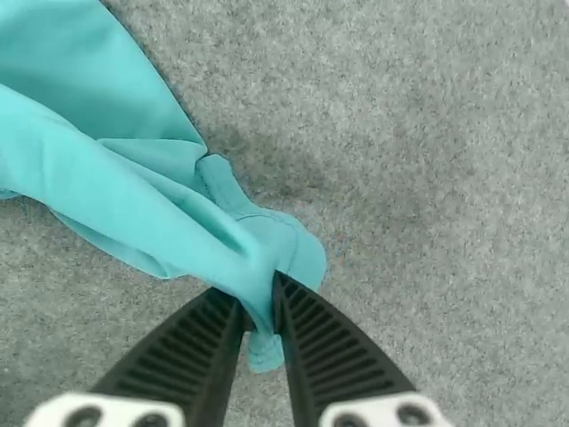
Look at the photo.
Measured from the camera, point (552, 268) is 36.8 centimeters away.
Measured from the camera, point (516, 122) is 32.4 centimeters away.
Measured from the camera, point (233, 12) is 24.5 centimeters away.
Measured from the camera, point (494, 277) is 34.9 centimeters away.
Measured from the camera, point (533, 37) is 31.2 centimeters away.
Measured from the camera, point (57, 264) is 24.2 centimeters away.
